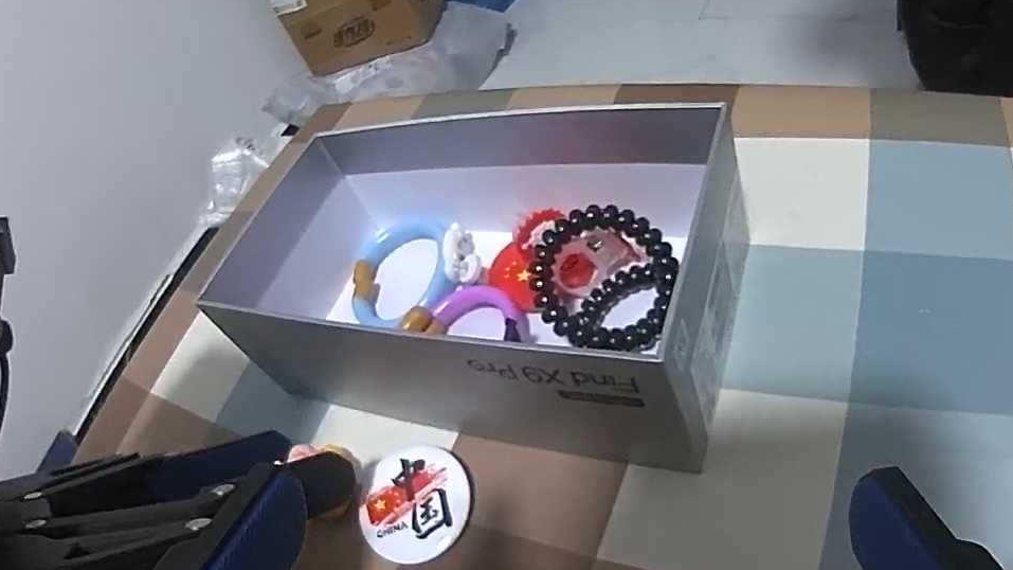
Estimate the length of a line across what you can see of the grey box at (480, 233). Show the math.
Actual size ≈ 11.4 cm
Edge pixels: (446, 427), (502, 111)
Size in pixels = √((502 − 446)² + (427 − 111)²) = 321 px
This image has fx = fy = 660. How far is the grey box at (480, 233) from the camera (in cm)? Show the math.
Depth = focal length × actual size ÷ size in pixels = 660 × 11.4 ÷ 321 = 23.4 cm
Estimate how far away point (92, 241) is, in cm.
85.9
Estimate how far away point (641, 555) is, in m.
0.177
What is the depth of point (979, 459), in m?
0.160
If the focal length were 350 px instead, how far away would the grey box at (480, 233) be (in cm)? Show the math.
Depth = focal length × actual size ÷ size in pixels = 350 × 11.4 ÷ 321 = 12.4 cm
